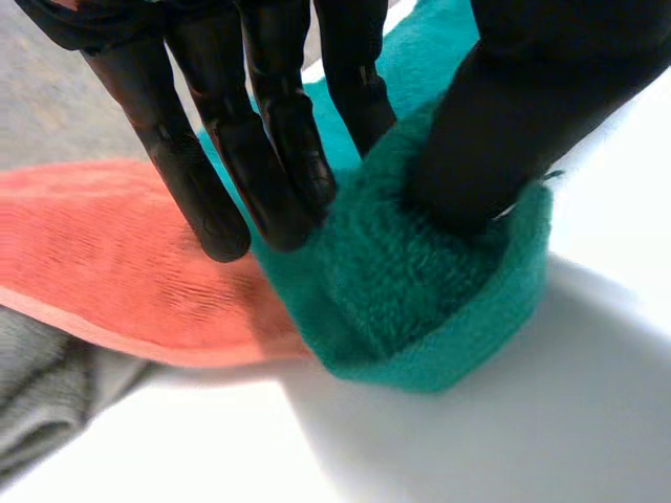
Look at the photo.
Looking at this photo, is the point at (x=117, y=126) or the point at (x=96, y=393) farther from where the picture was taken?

The point at (x=117, y=126)

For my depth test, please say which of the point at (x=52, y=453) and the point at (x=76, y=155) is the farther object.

The point at (x=76, y=155)

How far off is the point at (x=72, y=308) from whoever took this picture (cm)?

Approx. 16.8 cm

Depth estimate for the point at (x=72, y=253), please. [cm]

Approx. 17.5 cm

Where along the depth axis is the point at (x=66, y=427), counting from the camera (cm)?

Approx. 17.6 cm

